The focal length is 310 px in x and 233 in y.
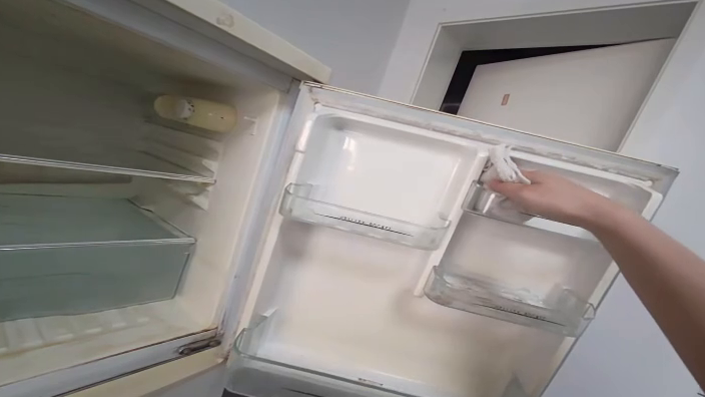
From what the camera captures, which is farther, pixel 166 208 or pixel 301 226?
pixel 166 208

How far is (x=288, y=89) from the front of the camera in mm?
476

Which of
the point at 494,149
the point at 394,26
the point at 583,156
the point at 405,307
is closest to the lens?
the point at 494,149

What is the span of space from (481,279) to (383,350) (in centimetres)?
20.7

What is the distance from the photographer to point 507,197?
0.30m

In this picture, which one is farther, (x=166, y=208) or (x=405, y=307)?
(x=166, y=208)

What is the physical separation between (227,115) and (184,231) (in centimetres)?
30.0

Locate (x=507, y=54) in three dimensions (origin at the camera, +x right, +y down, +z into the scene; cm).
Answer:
(73.2, -89.0, 144.6)

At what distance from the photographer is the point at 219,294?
562 millimetres

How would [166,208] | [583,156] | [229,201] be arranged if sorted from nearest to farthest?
1. [583,156]
2. [229,201]
3. [166,208]

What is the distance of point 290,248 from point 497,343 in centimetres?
37.2

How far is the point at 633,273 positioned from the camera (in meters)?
0.20

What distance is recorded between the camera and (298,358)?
0.49m

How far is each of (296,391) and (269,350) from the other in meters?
0.12

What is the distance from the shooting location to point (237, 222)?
535 mm

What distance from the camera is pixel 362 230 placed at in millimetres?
353

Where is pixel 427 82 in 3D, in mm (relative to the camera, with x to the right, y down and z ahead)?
(332, -660, 1367)

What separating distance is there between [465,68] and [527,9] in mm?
399

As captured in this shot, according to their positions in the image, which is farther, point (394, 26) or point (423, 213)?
point (394, 26)

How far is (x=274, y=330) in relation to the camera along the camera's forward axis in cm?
49.6

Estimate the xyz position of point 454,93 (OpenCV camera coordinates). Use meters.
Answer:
(0.507, -0.673, 1.523)

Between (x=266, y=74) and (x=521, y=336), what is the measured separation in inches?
24.38

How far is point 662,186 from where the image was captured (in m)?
0.34
